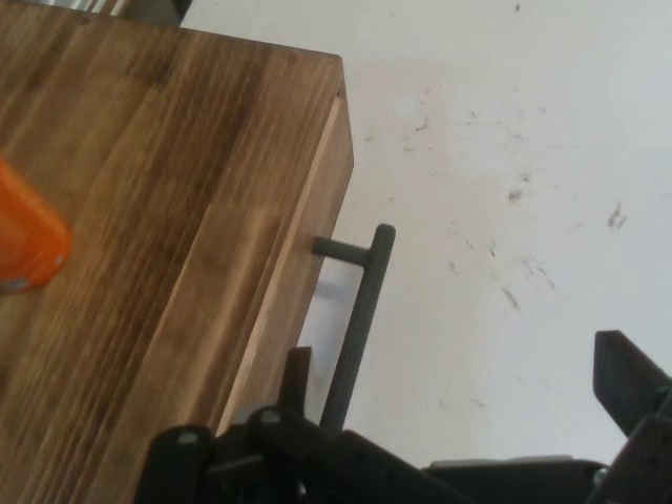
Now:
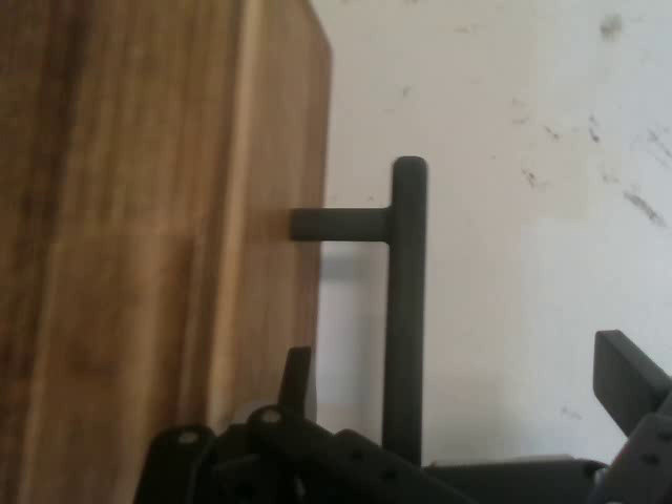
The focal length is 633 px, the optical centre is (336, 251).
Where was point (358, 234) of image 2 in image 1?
[350, 258]
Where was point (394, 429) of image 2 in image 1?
[345, 363]
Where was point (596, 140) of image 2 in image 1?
[493, 254]
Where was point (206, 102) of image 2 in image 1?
[301, 161]
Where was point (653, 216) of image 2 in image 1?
[515, 305]
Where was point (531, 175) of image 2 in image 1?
[452, 265]
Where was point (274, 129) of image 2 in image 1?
[322, 189]
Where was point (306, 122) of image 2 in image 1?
[332, 196]
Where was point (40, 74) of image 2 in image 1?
[219, 126]
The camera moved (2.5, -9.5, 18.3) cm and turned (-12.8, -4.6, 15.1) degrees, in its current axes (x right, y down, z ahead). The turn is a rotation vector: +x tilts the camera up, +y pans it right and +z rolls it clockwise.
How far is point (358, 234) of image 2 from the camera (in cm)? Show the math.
In image 1: (350, 258)
Lens distortion: small
Corrected for the turn = (350, 258) rotated by (12.8, 4.6, -15.1) degrees = (384, 105)
Shift in y = 105 - 234 = -129 px
Pixels from centre = 105 - 251 = -146 px
Depth = (focal length * move down - pixels from centre * move ahead) / shift = (633 * (-9.5) - (-146) * 18.3) / (-129) = (-6013.5 - (-2671.8)) / (-129) = -3341.7 / (-129) = 25.9 cm
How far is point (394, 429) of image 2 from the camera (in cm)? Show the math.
In image 1: (345, 363)
Lens distortion: small
Corrected for the turn = (345, 363) rotated by (12.8, 4.6, -15.1) degrees = (405, 209)
Shift in y = 209 - 429 = -220 px
Pixels from centre = 209 - 251 = -42 px
Depth = (focal length * move down - pixels from centre * move ahead) / shift = (633 * (-9.5) - (-42) * 18.3) / (-220) = (-6013.5 - (-768.6)) / (-220) = -5244.9 / (-220) = 23.8 cm
